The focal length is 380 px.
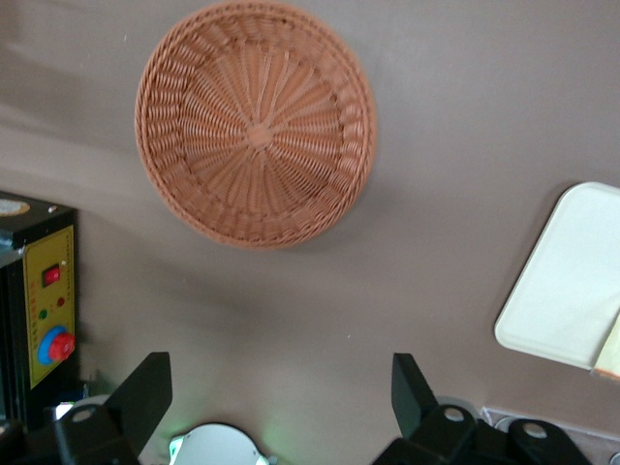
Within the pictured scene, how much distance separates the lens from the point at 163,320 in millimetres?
609

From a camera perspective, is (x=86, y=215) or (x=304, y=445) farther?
(x=304, y=445)

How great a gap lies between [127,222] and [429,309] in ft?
1.55

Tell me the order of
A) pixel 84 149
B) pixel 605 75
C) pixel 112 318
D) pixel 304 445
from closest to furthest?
pixel 605 75
pixel 84 149
pixel 112 318
pixel 304 445

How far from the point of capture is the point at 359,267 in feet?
1.82

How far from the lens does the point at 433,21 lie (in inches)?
17.43

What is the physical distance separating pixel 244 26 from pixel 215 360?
50.0 cm

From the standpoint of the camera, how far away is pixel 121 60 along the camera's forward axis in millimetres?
482

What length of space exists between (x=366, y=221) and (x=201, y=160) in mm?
243

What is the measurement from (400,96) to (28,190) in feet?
1.79

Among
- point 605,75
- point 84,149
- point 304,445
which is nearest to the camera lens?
point 605,75

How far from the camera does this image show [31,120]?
1.691 ft

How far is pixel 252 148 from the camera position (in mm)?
498

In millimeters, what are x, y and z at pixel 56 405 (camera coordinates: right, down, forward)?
(-408, 268, 596)

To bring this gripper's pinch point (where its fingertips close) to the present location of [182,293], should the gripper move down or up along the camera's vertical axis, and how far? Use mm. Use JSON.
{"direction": "down", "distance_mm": 35}

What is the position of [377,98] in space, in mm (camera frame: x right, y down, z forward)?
(82, -176, 475)

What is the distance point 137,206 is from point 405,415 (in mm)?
521

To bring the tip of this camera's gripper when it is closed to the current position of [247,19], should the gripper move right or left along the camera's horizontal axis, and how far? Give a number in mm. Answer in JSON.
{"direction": "left", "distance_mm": 62}

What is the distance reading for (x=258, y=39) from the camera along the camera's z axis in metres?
0.45

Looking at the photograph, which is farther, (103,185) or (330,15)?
(103,185)

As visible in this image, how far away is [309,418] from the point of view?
656 mm

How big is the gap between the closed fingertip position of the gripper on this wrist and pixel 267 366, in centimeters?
49.4

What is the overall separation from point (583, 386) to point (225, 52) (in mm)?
725

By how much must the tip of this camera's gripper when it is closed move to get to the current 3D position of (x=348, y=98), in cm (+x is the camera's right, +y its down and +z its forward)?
(5.5, -22.1, 29.0)

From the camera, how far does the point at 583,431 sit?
24.57 inches

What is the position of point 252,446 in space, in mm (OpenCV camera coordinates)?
(-109, 376, 674)

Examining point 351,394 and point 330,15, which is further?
point 351,394
